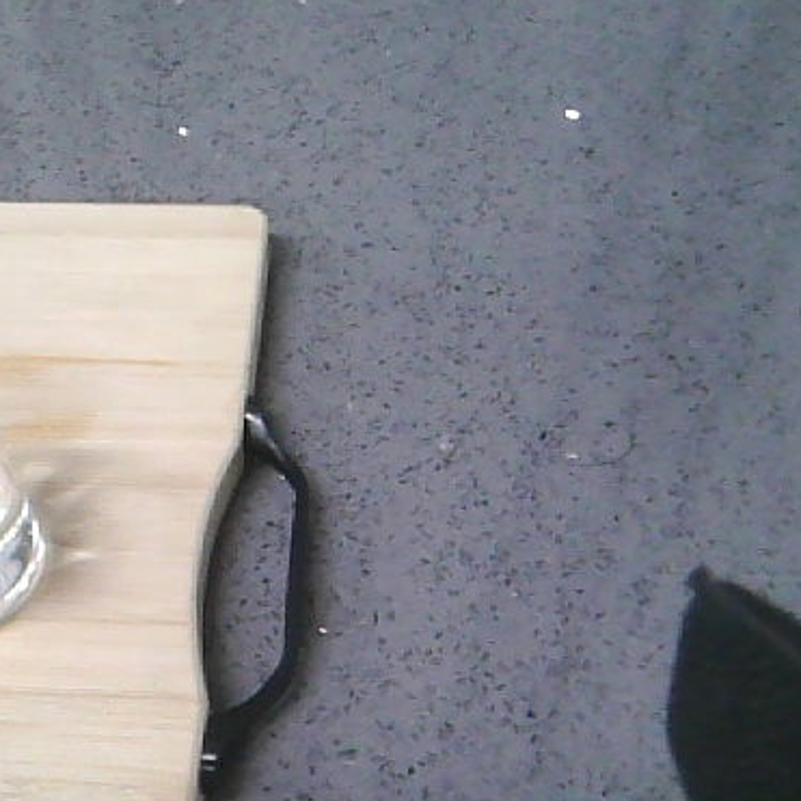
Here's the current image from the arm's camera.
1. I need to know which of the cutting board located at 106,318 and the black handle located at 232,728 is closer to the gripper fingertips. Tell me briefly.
My pick is the black handle.
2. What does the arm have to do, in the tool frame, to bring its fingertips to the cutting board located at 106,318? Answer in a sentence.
Shift 0.059 m to the left, 0.027 m down and 0.222 m forward.
